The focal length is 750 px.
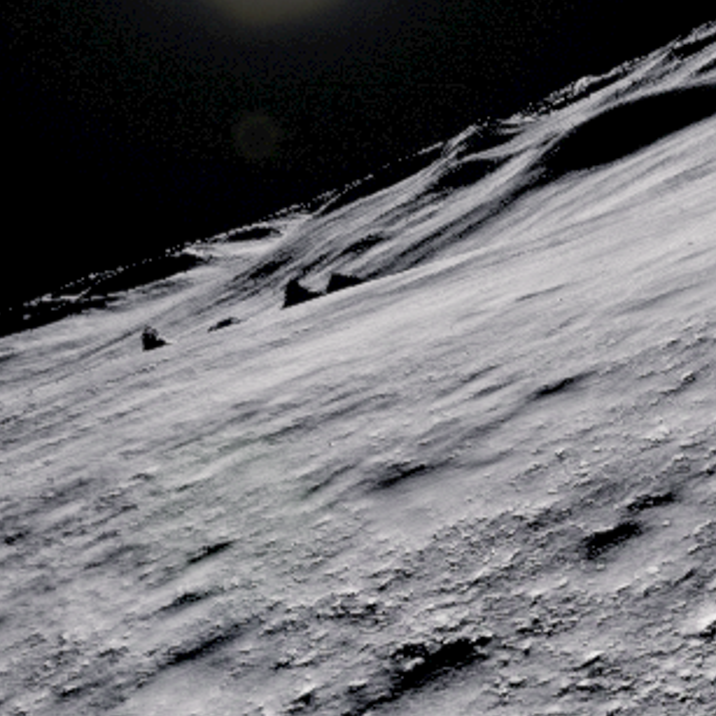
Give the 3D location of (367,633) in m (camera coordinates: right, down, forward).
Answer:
(0.01, 1.75, 5.36)

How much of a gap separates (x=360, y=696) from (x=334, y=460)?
473 centimetres

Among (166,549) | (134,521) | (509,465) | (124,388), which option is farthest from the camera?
(124,388)

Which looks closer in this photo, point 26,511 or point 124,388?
point 26,511

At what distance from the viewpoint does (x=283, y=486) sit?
941 centimetres

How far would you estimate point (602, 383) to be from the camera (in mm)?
7687

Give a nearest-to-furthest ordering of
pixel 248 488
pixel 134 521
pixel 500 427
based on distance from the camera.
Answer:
1. pixel 500 427
2. pixel 248 488
3. pixel 134 521

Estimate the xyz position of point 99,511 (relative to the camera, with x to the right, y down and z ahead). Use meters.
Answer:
(-4.33, 2.50, 12.50)

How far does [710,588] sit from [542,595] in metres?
0.93

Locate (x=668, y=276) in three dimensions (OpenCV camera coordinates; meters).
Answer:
(4.04, -1.17, 10.59)

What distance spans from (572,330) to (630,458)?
4.38 meters

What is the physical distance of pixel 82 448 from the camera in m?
20.1

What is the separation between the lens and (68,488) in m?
15.6

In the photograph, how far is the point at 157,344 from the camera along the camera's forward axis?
56289 mm

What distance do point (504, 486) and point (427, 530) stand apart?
0.72m

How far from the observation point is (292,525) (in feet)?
26.1

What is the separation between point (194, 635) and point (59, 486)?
36.6 ft

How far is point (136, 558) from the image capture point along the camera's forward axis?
927 cm

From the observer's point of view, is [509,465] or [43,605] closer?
[509,465]

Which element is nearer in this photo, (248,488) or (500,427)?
(500,427)

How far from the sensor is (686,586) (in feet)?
14.5

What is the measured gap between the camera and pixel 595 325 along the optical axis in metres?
9.86

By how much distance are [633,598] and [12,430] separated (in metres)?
32.8
